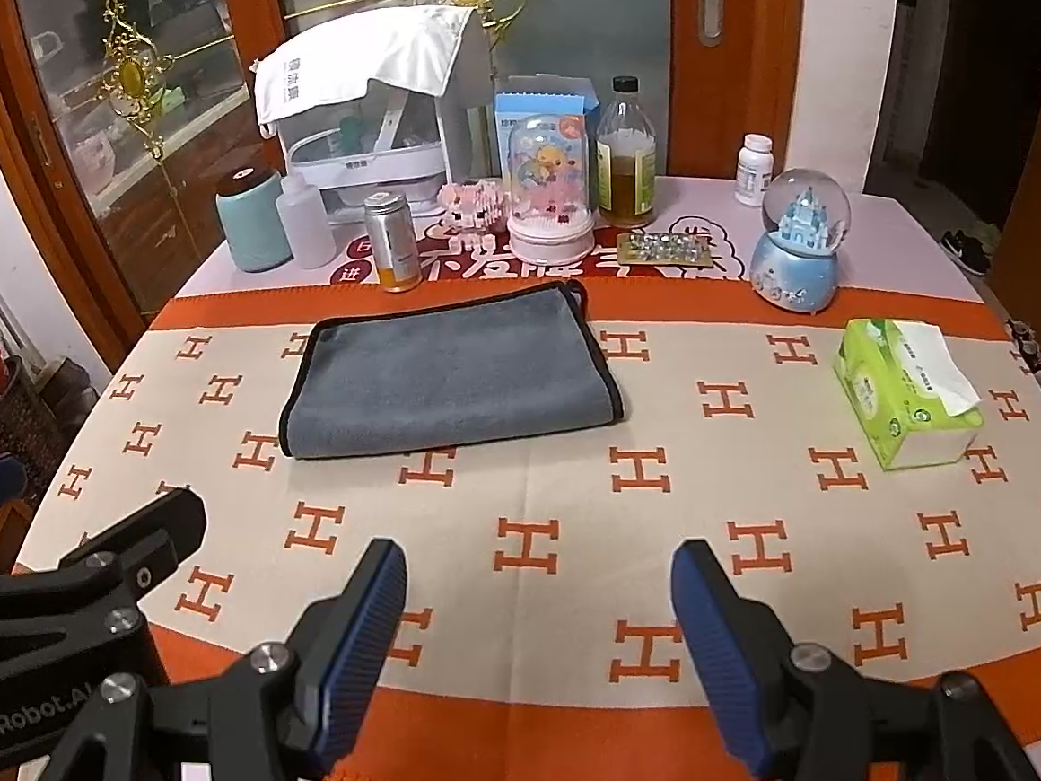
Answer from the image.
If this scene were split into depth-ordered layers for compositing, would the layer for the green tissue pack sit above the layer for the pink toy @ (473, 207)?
Yes.
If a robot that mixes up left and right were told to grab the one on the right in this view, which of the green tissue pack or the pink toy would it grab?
The pink toy.
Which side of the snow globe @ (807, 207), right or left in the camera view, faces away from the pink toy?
Right.
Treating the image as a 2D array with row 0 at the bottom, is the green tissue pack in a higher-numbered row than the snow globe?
No.
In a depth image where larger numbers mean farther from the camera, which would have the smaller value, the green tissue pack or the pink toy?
The green tissue pack.
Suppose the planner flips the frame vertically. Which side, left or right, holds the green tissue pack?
Right.
